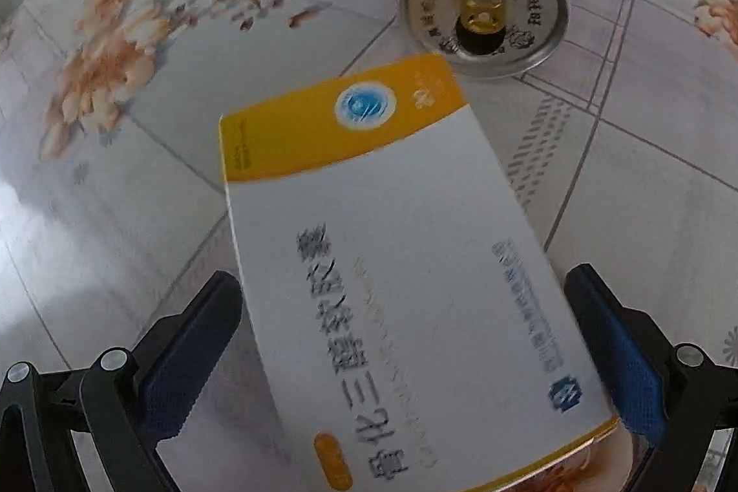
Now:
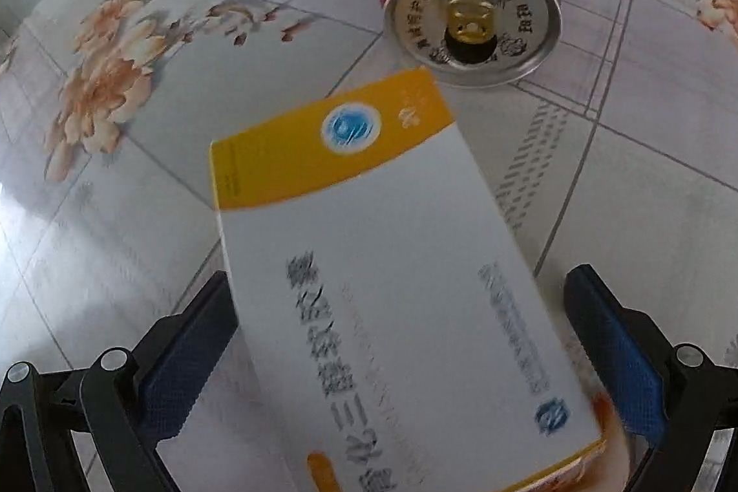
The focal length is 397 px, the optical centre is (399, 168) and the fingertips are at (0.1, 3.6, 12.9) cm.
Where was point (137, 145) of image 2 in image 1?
[137, 125]
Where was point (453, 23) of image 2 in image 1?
[465, 12]
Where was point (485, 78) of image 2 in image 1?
[492, 70]
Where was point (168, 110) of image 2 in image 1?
[170, 91]
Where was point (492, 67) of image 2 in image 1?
[499, 59]
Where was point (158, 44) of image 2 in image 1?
[162, 27]
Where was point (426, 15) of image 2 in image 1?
[440, 4]
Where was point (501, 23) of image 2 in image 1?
[511, 15]
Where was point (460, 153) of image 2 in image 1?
[473, 133]
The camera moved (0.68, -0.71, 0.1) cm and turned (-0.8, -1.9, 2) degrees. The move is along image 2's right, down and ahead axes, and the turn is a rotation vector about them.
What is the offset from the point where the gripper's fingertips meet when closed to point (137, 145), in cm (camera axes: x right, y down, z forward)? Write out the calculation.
Match in image 1: (137, 125)
Lens distortion: too large to triangulate
Depth ≈ 15.8 cm
Right of the camera ≈ -12.4 cm
Down from the camera ≈ -1.1 cm
Offset = (right, down, depth) - fingertips = (-12.4, -1.1, 15.8) - (0.1, 3.6, 12.9) = (-12.5, -4.7, 2.9) cm
Between the fingers? no
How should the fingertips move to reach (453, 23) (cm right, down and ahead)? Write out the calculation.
Match in image 1: (465, 12)
Lens distortion: too large to triangulate
Depth ≈ 12.2 cm
Right of the camera ≈ 1.8 cm
Down from the camera ≈ -4.7 cm
Offset = (right, down, depth) - fingertips = (1.8, -4.7, 12.2) - (0.1, 3.6, 12.9) = (1.7, -8.3, -0.7) cm
Between the fingers? no
